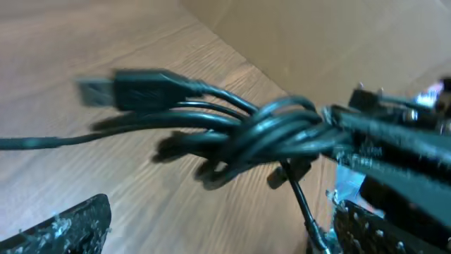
Of the USB plug at <137, 89> or the knot at <268, 134>, which would a left-moving sweep hit last? The USB plug.
If I tell a helper to swap the USB plug at <137, 89> with the knot at <268, 134>, in which direction would they carry the USB plug at <137, 89> across the image, left or right? Right.
